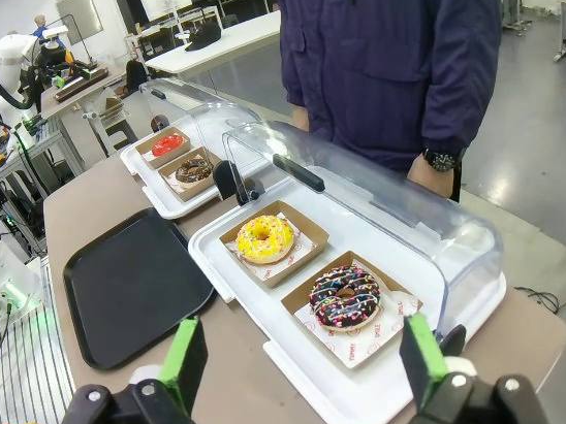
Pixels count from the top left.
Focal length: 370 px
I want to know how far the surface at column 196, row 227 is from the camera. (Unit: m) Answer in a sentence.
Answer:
The distance from the camera to the surface at column 196, row 227 is 0.71 meters.
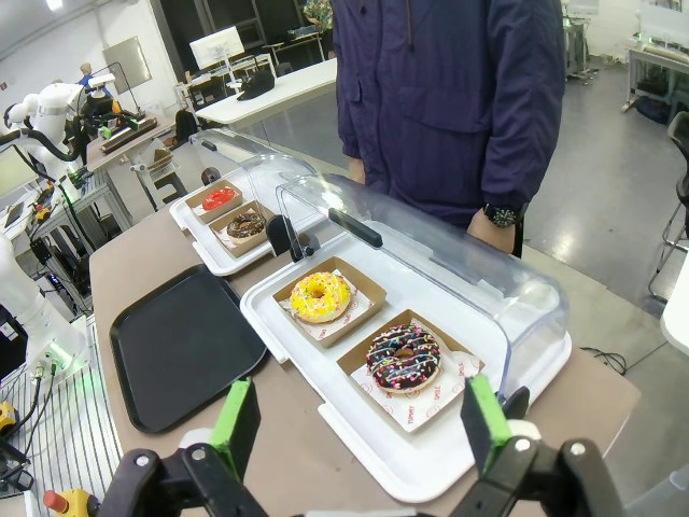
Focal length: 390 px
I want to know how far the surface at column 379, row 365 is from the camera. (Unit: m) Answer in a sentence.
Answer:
The distance from the camera to the surface at column 379, row 365 is 0.46 meters.
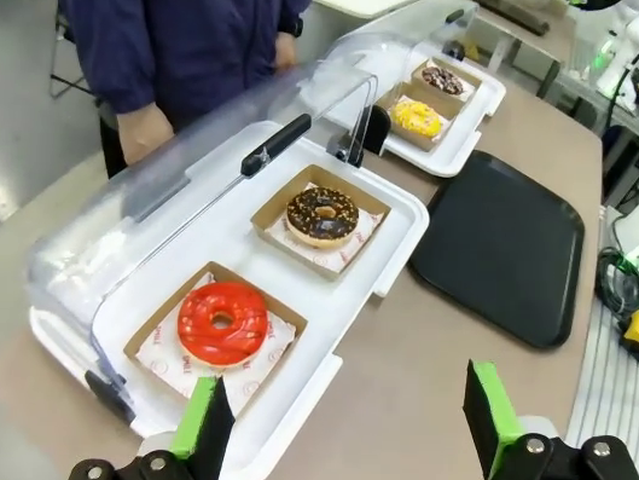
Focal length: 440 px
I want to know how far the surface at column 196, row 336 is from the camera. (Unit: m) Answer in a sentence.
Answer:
The distance from the camera to the surface at column 196, row 336 is 0.41 meters.
